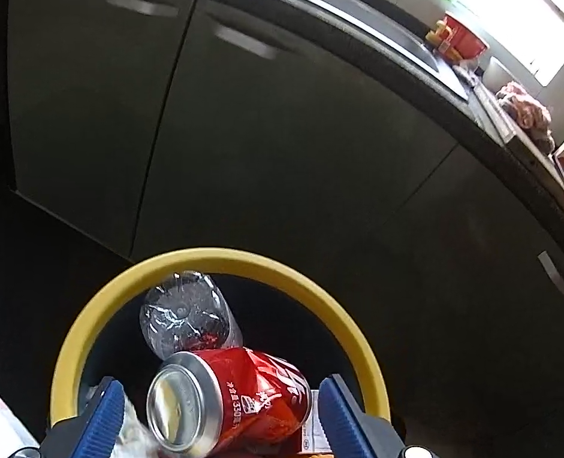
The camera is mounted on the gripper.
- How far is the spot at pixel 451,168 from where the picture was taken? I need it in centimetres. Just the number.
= 48.9
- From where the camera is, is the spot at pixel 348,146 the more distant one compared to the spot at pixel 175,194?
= no
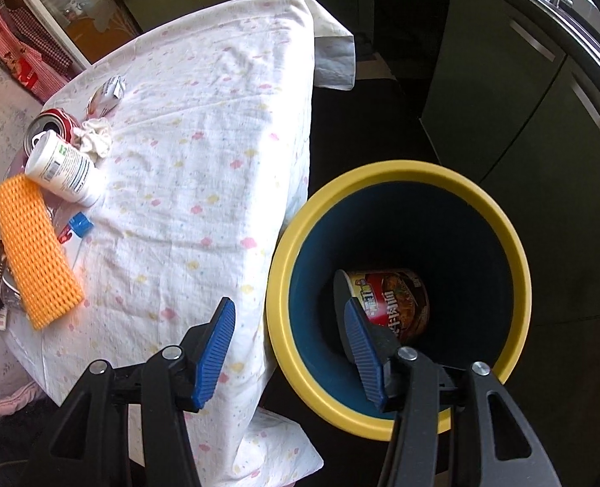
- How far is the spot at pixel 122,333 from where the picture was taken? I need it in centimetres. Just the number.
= 15.2
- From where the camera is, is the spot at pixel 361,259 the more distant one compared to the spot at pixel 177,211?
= yes
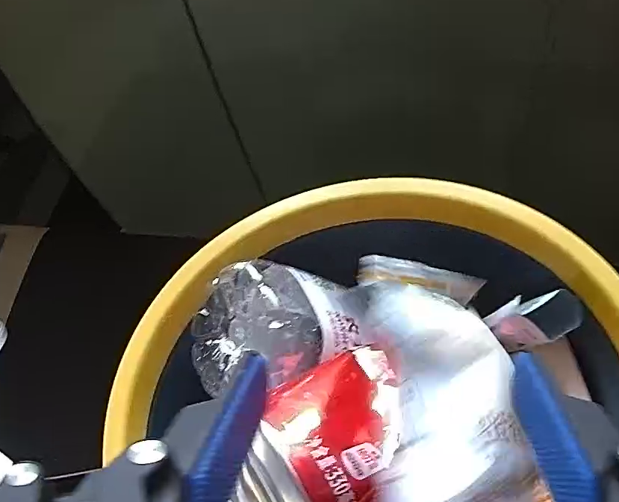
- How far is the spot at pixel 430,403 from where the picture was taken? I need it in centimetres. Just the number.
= 13.8
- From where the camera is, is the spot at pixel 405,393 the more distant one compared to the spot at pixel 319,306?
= no
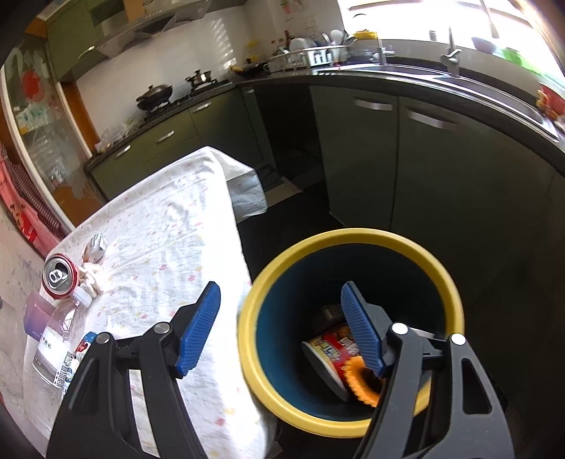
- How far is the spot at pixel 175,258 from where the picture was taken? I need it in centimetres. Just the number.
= 23.8
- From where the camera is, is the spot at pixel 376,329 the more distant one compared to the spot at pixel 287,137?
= no
